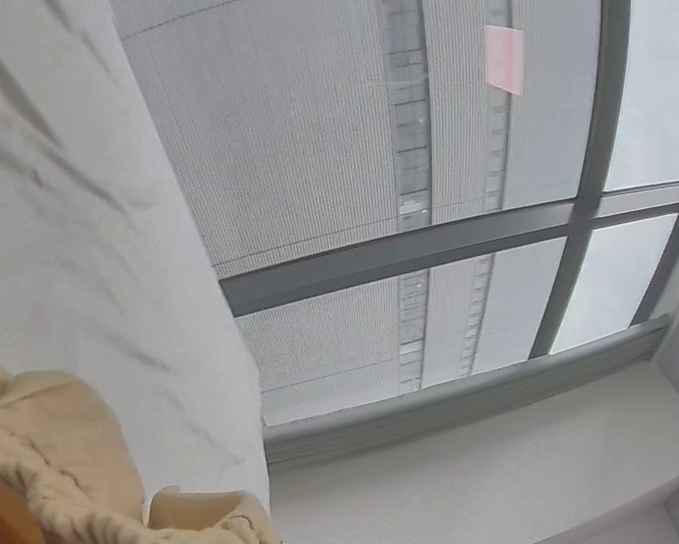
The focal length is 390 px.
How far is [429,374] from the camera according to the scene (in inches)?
80.09

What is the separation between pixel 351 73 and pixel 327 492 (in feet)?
6.274

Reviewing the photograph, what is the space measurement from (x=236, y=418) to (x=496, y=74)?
142.9 cm

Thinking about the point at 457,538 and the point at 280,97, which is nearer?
the point at 280,97

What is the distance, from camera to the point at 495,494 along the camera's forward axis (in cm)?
183.0

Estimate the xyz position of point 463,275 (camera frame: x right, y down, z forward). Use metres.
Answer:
(0.539, 0.004, 1.725)

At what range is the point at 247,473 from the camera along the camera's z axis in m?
0.939

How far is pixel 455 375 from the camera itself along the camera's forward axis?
2096 mm

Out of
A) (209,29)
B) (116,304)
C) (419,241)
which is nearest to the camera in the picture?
(116,304)

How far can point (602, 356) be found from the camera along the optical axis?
7.192 ft

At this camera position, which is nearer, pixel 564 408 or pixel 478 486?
pixel 478 486

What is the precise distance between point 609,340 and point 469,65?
5.973ft

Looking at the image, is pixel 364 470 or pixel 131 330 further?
pixel 364 470

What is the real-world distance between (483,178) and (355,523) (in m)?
1.710

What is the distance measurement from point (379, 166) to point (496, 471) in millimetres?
1677

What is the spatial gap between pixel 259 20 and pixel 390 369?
1.578 m

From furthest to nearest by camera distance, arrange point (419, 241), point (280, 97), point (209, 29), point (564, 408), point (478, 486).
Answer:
point (564, 408) > point (478, 486) > point (419, 241) > point (280, 97) > point (209, 29)

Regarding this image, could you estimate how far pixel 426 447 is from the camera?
206.4 centimetres

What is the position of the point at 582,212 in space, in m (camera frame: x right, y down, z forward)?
(1.092, -0.296, 1.683)

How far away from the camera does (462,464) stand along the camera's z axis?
6.476 feet

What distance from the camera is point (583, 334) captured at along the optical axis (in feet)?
7.427

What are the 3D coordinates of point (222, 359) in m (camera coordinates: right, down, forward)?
(-0.318, 0.237, 1.023)

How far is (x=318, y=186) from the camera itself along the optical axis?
1.416 meters
